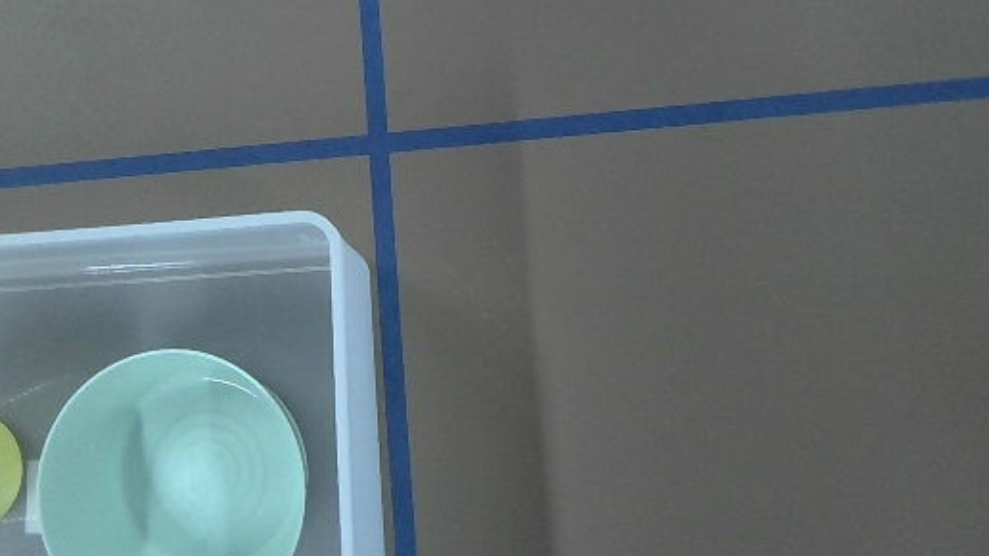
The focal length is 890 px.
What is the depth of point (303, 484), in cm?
39.0
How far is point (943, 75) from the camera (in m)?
0.408
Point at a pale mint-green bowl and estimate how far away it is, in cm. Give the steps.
Position in the image: (171, 478)
Opposite edges: (39, 494), (303, 494)
Size in pixels = 303 - 39 = 264 px
Real size ≈ 11.7 cm
Distance from the camera = focal length × real size / size in pixels = 890 × 11.7 / 264 = 39.4 cm
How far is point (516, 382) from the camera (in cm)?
41.6
